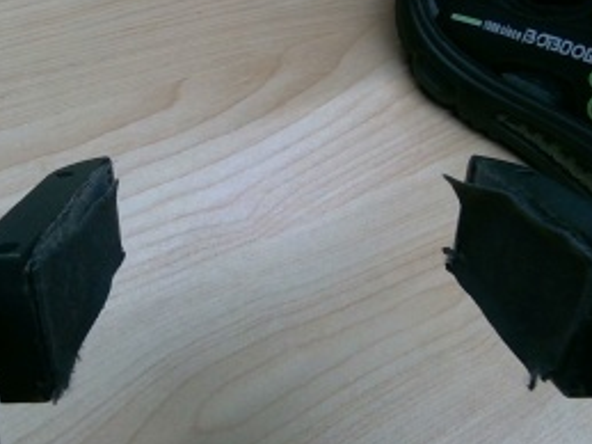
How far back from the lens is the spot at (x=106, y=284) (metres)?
0.096
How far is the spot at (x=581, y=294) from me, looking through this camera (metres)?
0.074
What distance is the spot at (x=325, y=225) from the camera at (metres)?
0.186
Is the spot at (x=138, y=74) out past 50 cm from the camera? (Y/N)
N
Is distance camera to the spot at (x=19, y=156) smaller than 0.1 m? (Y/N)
N
